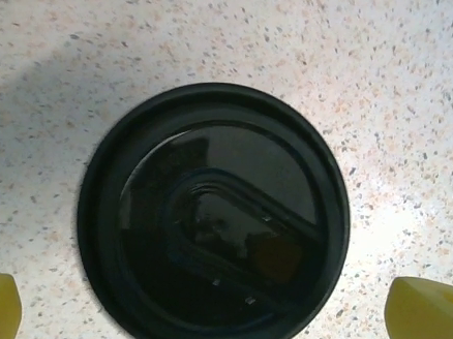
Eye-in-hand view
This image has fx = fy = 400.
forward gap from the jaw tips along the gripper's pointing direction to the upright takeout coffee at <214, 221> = 1.1 inches.
